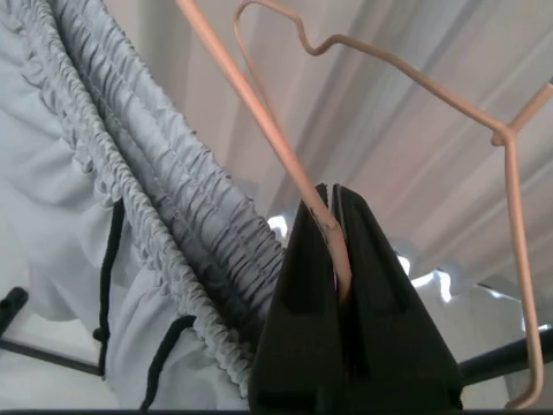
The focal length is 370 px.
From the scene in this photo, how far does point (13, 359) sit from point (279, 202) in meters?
0.792

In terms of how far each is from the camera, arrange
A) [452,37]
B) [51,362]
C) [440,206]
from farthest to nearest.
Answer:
[440,206] > [51,362] > [452,37]

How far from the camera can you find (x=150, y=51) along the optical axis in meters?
0.917

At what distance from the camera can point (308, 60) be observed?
886 millimetres

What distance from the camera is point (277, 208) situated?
48.79 inches

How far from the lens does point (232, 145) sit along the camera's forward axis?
1157 mm

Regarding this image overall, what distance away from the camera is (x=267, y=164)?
46.61 inches

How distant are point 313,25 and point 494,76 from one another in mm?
413

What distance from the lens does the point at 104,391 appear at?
929 millimetres

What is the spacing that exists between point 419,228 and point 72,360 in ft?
3.530

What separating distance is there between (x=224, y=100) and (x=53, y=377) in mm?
804

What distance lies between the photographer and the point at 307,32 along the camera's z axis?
0.836 meters

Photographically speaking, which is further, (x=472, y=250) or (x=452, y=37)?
(x=472, y=250)

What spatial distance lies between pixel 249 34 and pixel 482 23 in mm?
495

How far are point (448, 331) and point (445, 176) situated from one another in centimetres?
59.8

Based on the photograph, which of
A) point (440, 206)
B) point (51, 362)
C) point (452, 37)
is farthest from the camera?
point (440, 206)

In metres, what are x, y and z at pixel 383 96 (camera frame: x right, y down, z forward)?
(0.243, -0.253, 0.842)

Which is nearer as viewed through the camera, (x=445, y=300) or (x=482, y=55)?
(x=482, y=55)

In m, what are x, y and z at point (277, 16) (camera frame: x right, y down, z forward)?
(0.001, -0.419, 0.823)

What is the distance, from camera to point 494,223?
1071 millimetres

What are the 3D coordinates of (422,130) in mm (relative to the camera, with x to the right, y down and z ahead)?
(374, -196, 941)

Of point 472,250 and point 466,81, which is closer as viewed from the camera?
point 466,81

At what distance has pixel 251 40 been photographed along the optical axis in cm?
87.9
